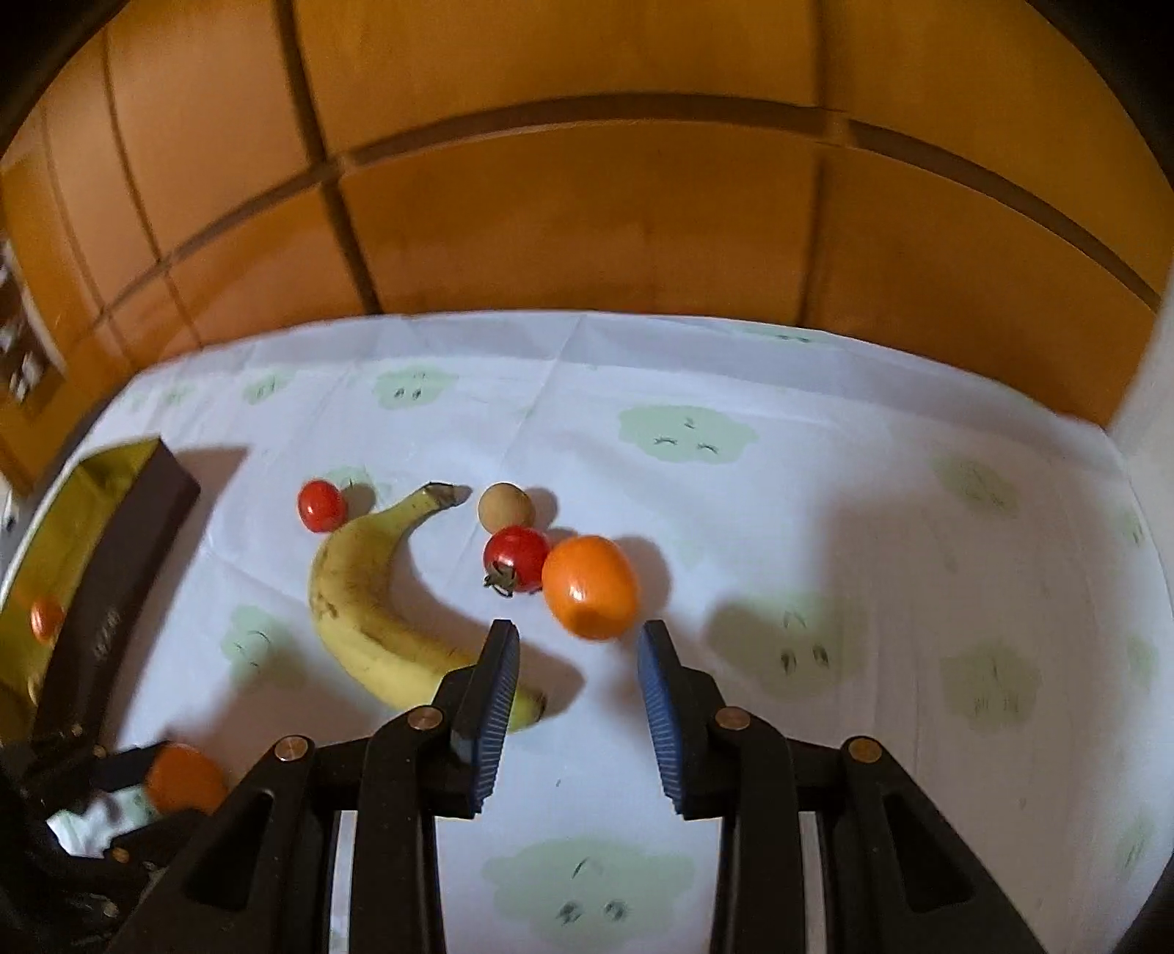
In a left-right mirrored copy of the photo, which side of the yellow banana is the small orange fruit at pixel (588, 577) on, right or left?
left
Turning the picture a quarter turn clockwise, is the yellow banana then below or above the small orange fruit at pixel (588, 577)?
above
